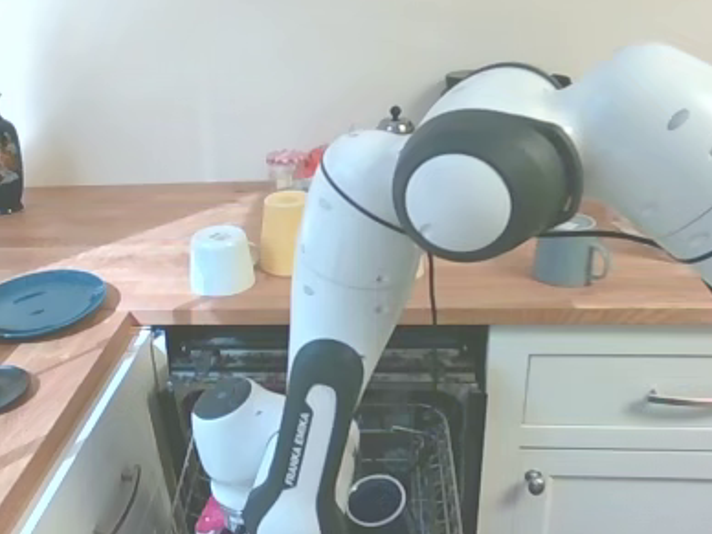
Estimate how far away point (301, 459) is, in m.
0.673
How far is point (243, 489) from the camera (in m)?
0.807
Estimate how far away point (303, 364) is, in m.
0.651
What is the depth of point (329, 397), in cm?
64.7
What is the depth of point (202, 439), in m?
0.780
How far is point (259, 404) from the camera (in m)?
0.779
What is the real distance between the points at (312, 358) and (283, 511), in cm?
16.3
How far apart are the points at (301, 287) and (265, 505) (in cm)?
21.7
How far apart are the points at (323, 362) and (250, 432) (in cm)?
18.3
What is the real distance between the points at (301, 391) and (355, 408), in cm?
4.9
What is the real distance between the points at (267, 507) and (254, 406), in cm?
11.1
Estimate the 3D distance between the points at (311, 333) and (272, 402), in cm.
16.6
